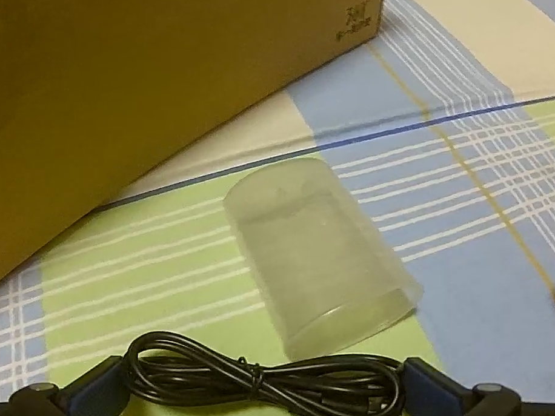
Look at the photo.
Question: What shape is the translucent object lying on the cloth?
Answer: It is roughly cylindrical.

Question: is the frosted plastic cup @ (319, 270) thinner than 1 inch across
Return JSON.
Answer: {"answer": false}

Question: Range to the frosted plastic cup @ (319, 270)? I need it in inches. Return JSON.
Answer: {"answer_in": 6.9}

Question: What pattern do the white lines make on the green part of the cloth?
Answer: They form a set of parallel stripes.

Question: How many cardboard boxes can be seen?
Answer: One box.

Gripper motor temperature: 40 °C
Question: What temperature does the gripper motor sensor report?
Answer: The gripper motor sensor reports 40 °C.

